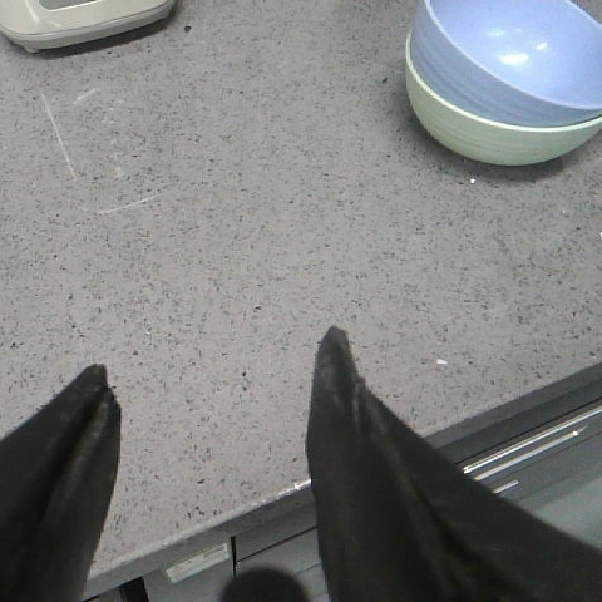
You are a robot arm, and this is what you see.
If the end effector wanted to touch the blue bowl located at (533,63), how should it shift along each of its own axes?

21.2 centimetres to the right, 5.9 centimetres up, 33.9 centimetres forward

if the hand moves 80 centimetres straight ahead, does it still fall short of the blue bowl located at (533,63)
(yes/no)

no

